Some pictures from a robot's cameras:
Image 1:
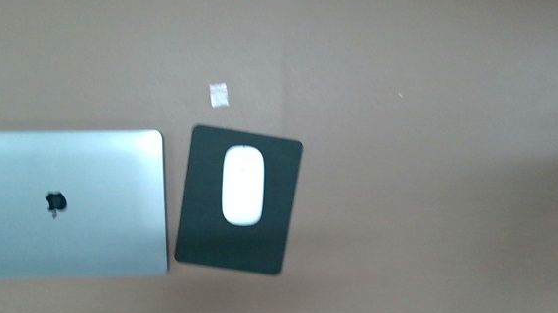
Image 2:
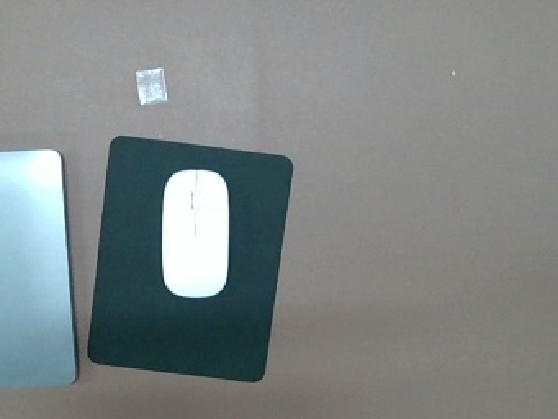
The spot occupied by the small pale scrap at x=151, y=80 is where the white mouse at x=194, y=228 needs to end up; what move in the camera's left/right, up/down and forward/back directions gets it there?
3.7 centimeters left, then 12.8 centimeters up, then 1.3 centimeters back
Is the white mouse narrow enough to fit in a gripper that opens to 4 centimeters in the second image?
no
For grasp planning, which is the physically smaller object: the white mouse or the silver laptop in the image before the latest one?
the white mouse
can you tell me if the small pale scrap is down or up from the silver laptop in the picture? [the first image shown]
up
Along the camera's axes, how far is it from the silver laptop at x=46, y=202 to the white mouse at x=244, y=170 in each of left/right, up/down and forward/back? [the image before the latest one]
28.4 centimeters right, then 4.8 centimeters up, then 1.5 centimeters forward
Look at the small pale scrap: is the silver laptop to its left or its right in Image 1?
left
